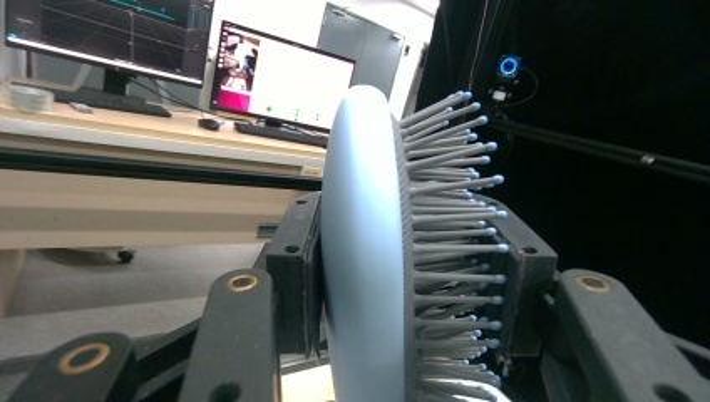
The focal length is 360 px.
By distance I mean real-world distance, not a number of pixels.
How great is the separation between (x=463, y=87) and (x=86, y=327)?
158.1 cm

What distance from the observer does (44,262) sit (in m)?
1.52

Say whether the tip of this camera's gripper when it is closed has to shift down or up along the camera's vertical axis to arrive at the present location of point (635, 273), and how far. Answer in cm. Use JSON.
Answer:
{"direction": "down", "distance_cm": 19.9}

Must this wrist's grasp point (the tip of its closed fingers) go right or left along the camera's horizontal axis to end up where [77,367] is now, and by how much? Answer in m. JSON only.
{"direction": "left", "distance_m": 0.050}

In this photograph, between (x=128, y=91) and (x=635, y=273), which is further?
(x=128, y=91)

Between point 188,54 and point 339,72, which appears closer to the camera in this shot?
point 188,54

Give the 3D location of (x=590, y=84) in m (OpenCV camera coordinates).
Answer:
(0.733, -0.365, 1.128)

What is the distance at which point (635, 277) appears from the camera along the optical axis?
102.5 centimetres

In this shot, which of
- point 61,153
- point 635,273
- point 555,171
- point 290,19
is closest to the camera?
point 61,153

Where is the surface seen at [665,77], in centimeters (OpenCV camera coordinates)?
(83.0, -33.0, 96.6)

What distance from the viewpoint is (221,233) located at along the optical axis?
4.586 feet

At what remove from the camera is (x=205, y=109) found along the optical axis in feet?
5.04

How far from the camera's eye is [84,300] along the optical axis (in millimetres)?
1374

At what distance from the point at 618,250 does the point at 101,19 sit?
185.4 centimetres

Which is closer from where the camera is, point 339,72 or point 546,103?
point 546,103

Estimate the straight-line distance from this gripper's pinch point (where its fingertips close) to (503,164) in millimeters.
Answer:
1438

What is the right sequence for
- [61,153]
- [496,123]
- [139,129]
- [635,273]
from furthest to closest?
[496,123] → [139,129] → [635,273] → [61,153]

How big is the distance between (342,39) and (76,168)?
4108mm

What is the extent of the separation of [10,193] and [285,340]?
1.33 metres

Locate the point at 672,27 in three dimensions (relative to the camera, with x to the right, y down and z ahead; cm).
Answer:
(83.4, -45.8, 95.4)

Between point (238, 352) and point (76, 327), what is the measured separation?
1.57 metres

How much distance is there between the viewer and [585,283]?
7.1 centimetres

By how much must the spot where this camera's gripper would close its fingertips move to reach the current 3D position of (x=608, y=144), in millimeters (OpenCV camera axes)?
(725, -171, 935)

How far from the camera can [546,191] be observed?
126.0 centimetres

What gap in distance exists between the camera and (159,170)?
2.945 ft

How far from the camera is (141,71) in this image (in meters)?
1.39

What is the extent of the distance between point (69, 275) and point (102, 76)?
0.85 m
